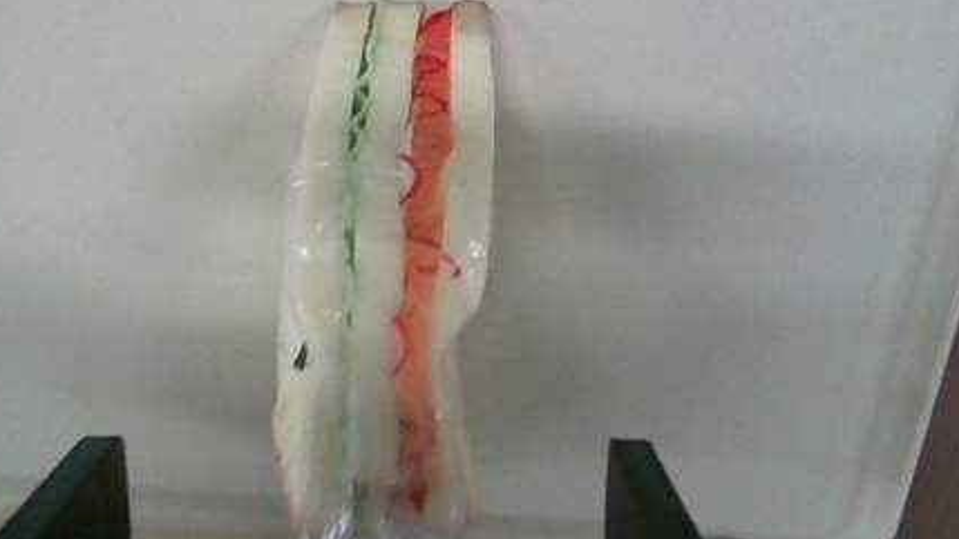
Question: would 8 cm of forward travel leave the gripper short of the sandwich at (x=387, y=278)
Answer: no

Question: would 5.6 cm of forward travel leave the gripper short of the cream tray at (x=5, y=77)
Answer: yes

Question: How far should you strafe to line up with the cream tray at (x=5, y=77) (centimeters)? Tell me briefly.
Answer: From here, 11.5 cm left.

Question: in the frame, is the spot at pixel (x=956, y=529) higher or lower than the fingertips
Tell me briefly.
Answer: The spot at pixel (x=956, y=529) is lower in the frame.

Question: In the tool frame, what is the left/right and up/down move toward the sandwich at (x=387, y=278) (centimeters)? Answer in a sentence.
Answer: Shift it 0.0 cm right and 2.0 cm up.

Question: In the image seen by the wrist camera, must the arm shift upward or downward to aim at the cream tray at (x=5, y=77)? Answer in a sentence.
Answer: Shift up.

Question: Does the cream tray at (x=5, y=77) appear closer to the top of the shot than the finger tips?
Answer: Yes.

